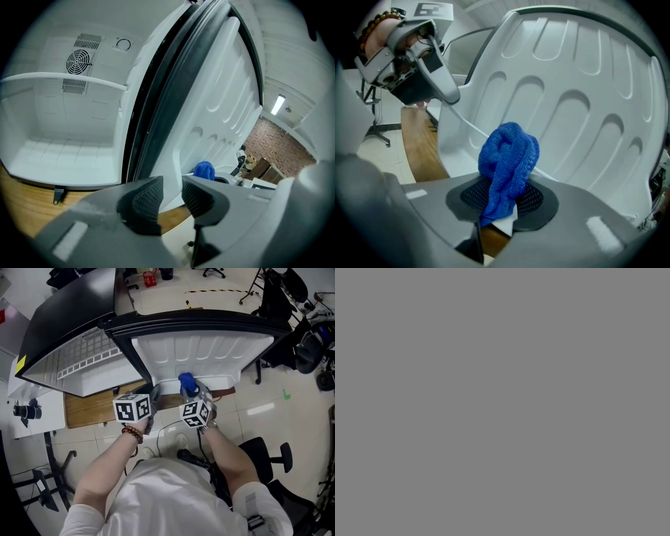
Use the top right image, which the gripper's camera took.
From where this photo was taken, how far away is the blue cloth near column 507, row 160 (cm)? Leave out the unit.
8.0
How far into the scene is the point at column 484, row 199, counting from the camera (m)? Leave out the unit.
0.081
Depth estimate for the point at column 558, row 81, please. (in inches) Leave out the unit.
3.1
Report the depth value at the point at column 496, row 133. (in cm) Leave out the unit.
9.3
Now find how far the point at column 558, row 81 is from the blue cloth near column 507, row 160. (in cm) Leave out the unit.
11.5
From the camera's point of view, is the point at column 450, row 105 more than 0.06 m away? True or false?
True
